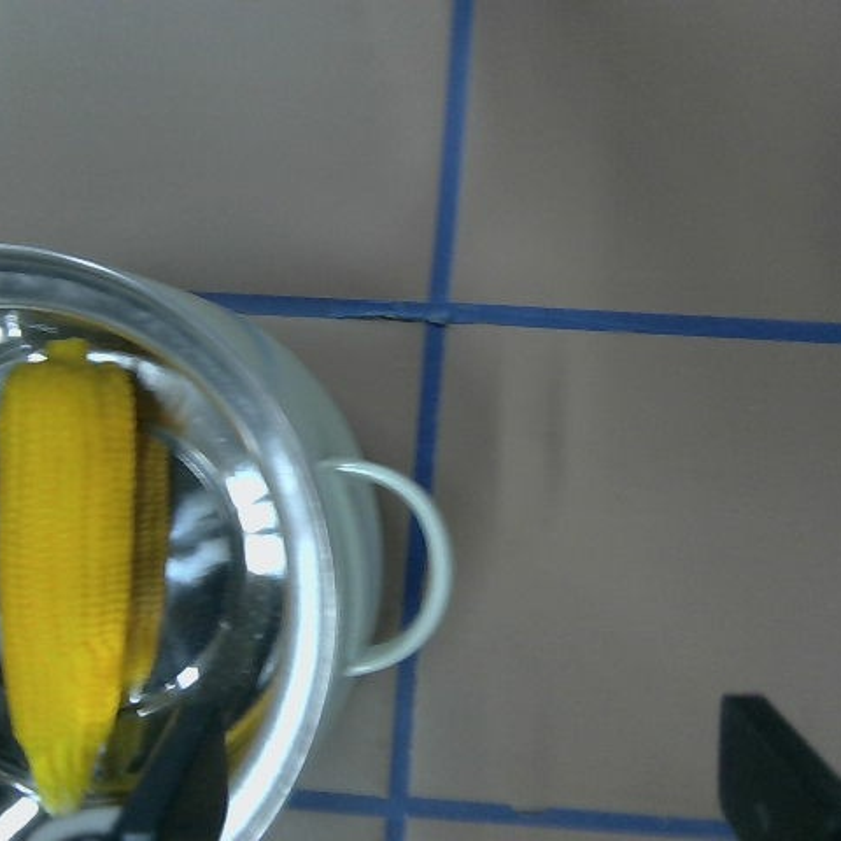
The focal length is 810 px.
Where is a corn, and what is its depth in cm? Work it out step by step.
Pixel: (77, 472)
Edges: (82, 340), (82, 801)
Apparent size = 801 - 340 = 461 px
Physical size ≈ 18.4 cm
Distance from the camera = focal length · physical size / apparent size = 810 · 18.4 / 461 = 32.3 cm
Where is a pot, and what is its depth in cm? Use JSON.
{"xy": [230, 626], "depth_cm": 33.5}
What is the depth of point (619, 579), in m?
0.38
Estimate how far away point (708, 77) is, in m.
0.38
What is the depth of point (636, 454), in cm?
38.2
